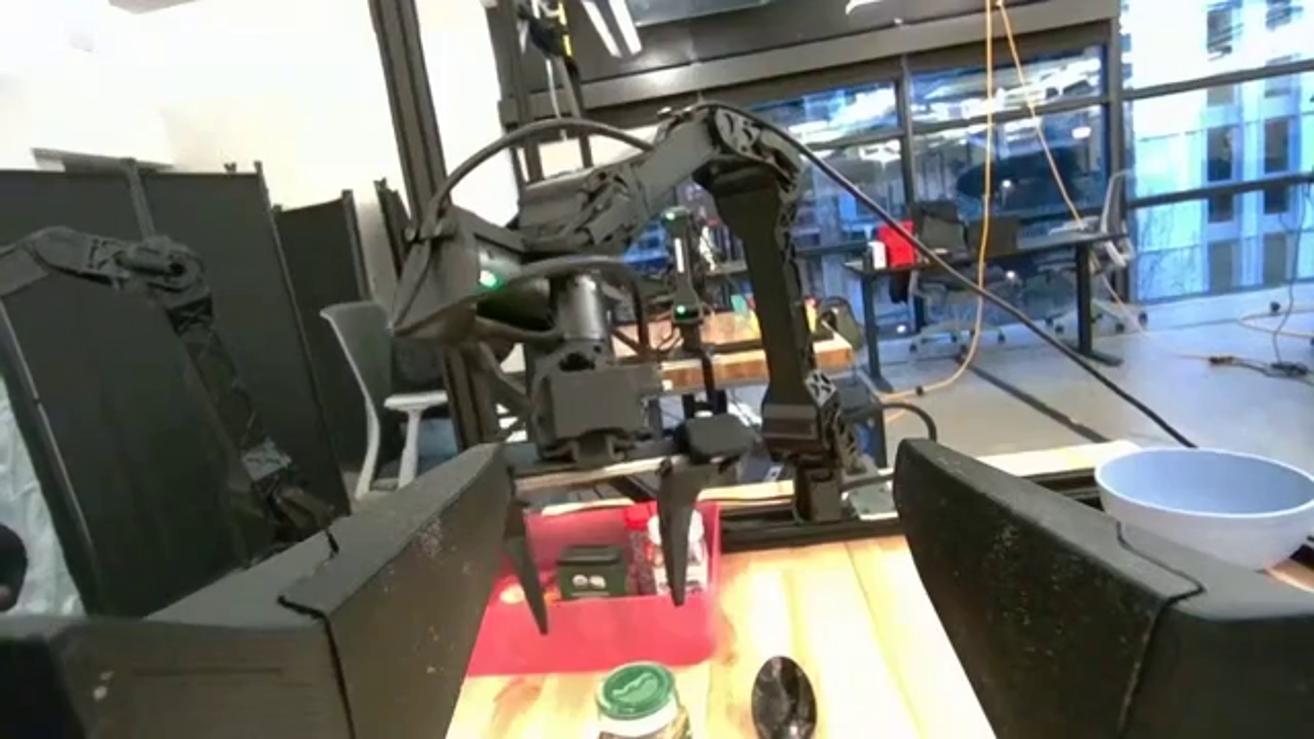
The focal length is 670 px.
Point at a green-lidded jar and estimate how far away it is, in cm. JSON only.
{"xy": [641, 678], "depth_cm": 36.2}
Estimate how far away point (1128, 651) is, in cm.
6.6
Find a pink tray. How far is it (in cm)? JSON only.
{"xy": [608, 633], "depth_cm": 53.8}
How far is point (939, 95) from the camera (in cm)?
430.9
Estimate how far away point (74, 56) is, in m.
3.151
